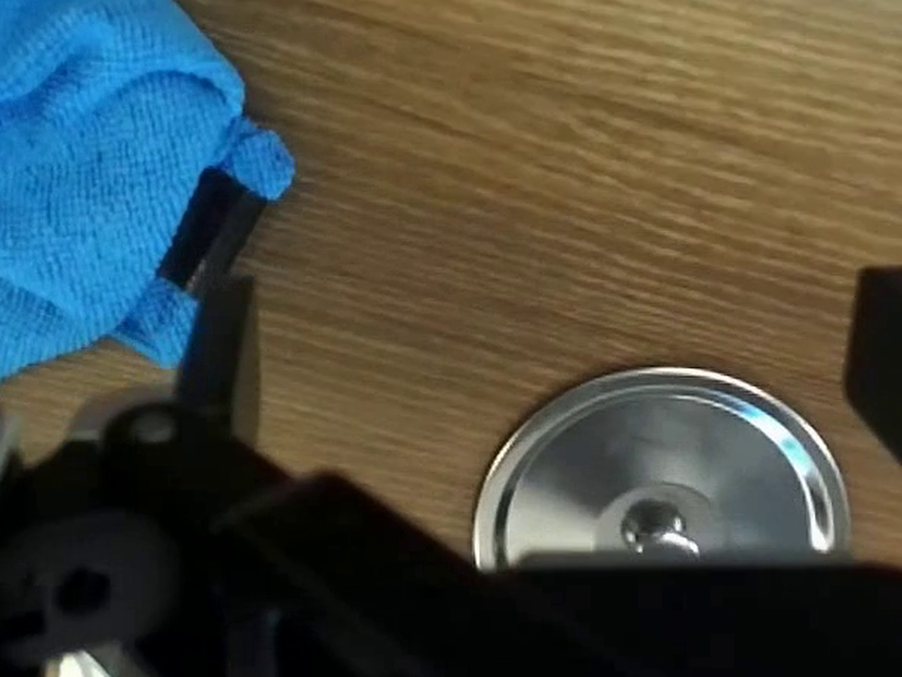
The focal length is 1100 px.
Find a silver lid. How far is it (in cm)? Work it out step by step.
Location: (664, 462)
Endpoints: (488, 471), (830, 457)
Apparent span = sqrt((830 - 488)**2 + (471 - 457)**2) = 342 px
Real span ~ 9.0 cm
Depth = focal length * real span / apparent span = 1100 * 9.0 / 342 = 28.9 cm
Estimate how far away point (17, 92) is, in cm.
24.6
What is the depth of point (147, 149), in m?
0.254
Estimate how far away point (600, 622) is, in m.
0.080
